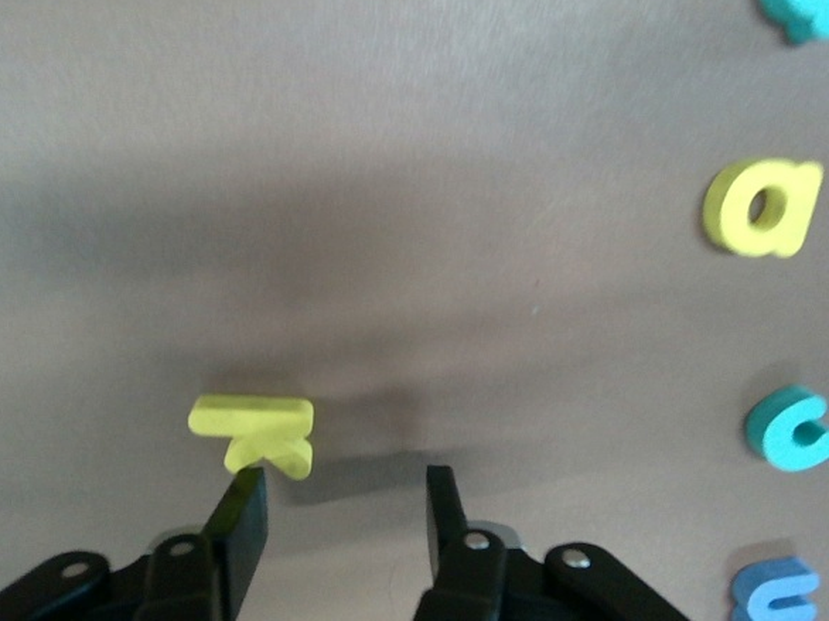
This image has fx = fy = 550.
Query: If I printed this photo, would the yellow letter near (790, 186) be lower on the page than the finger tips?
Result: No.
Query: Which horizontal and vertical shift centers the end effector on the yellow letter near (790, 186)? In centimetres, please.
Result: 11.5 centimeters to the right; 9.0 centimeters up.
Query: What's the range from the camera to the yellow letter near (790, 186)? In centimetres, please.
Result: 13.9 centimeters.
